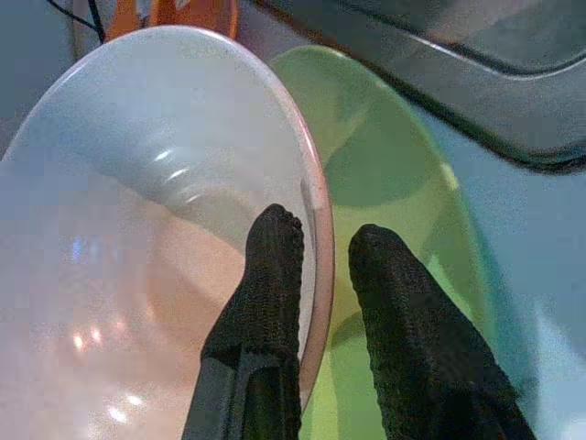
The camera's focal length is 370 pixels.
camera depth of the point at <206, 109>:
5.7 inches
less depth (the round white ceramic bowl located at <137, 183> vs the point at <447, 198>):
the point at <447, 198>
the point at <221, 117> depth from viewpoint:
5.7 inches
the point at <380, 372> camera range:
3.0 inches
depth at the point at <481, 116>:
4.8 inches
camera depth of the point at <415, 82>:
5.8 inches
range to the point at <151, 144>:
6.4 inches
